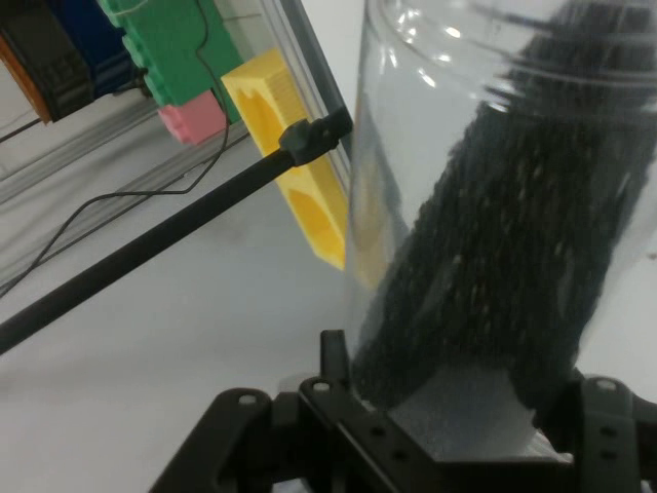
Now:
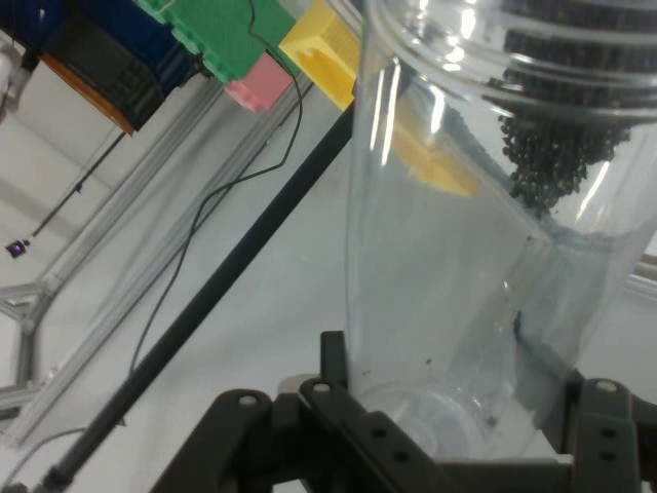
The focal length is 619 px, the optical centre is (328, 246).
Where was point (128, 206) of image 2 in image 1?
[15, 194]
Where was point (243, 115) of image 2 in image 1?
[168, 142]
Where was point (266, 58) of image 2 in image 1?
[208, 95]
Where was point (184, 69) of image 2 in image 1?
[123, 79]
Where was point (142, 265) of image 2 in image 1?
[6, 258]
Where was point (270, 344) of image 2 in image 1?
[115, 380]
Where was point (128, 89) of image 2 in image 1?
[58, 78]
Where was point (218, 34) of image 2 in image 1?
[168, 56]
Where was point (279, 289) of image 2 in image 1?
[145, 324]
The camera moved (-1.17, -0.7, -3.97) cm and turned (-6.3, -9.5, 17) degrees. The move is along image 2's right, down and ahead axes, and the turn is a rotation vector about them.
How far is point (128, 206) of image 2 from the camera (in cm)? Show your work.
Match in image 1: (15, 194)
Lens distortion: small
With the camera's turn undone = (15, 194) rotated by (6.3, 9.5, -17) degrees = (121, 206)
Shift in x = 121 - 128 = -7 px, too small to triangulate
Estimated depth ~ 318.3 cm
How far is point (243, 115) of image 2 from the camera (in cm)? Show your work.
Match in image 1: (168, 142)
Lens distortion: small
With the camera's turn undone = (168, 142) rotated by (6.3, 9.5, -17) degrees = (238, 112)
Shift in x = 238 - 243 = -5 px, too small to triangulate
Estimated depth ~ 269.8 cm
